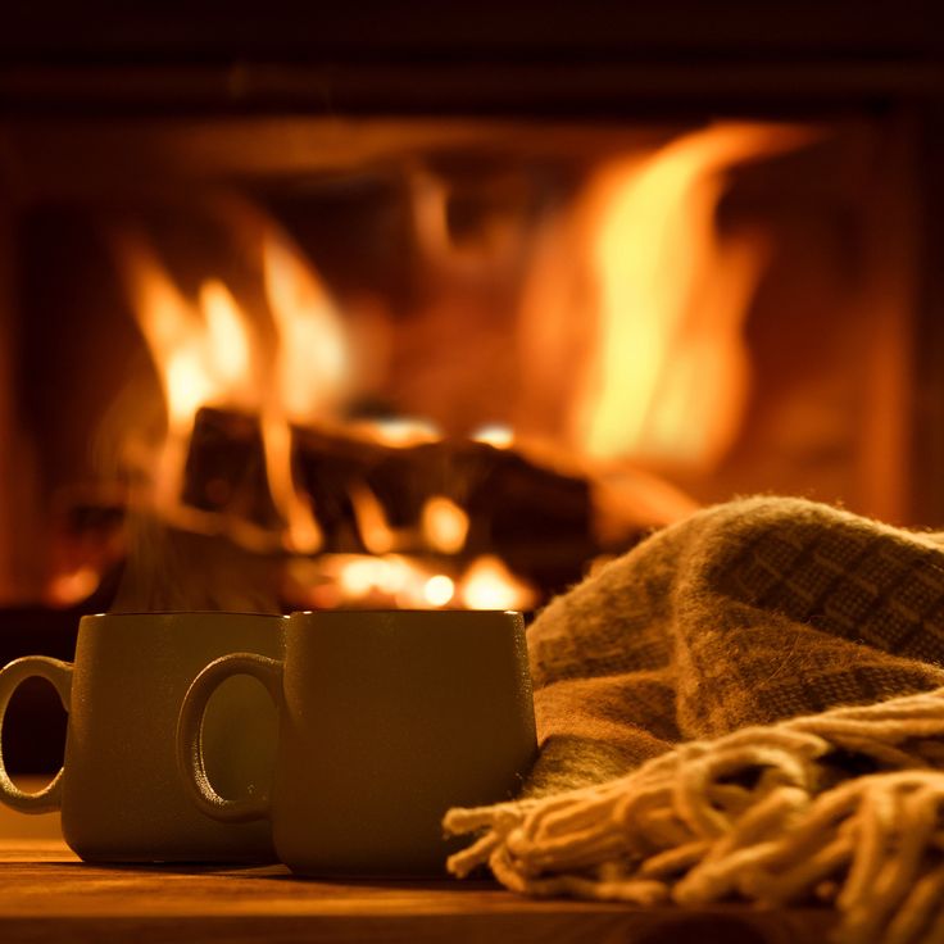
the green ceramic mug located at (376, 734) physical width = 11.7 centimetres
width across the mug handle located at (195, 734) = 3.5 centimetres
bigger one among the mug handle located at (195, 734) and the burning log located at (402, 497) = the burning log
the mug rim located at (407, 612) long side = 7.7 centimetres
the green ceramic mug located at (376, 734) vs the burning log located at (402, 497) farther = the burning log
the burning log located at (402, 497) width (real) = 9.7 centimetres
